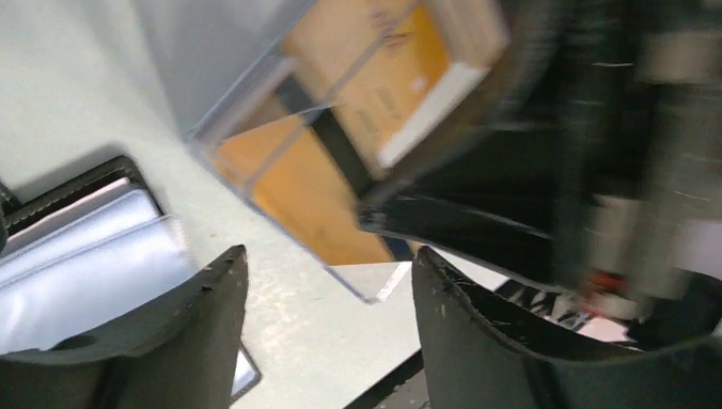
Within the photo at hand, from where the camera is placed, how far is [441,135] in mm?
152

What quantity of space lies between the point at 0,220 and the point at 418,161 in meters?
0.130

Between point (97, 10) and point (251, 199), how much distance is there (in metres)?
0.088

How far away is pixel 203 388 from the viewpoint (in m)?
0.086

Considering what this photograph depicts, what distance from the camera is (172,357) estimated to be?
70 millimetres

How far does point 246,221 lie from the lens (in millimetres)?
225

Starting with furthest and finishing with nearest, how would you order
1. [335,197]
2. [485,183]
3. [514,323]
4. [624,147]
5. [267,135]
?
[335,197]
[267,135]
[485,183]
[624,147]
[514,323]

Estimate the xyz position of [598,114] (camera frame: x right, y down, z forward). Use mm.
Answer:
(53, -20, 104)

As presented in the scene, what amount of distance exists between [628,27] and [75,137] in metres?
0.174

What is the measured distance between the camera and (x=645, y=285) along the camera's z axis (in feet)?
0.405

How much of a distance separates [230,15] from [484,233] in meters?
0.132

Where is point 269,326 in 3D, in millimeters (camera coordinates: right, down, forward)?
(-53, 70, 261)

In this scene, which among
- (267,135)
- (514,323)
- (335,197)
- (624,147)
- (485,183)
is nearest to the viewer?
(514,323)

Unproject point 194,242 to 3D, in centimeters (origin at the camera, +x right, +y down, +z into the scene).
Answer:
(-7.8, 1.8, 21.1)

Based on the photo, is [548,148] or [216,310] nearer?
[216,310]

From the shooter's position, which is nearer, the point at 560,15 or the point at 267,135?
the point at 560,15

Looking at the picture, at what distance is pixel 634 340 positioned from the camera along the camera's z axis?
443mm

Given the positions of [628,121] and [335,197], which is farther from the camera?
[335,197]

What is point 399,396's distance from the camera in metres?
0.379

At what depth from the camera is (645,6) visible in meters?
0.088

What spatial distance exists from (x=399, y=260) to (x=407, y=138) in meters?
0.090

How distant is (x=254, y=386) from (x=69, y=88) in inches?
7.49

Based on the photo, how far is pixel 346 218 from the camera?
0.704 ft
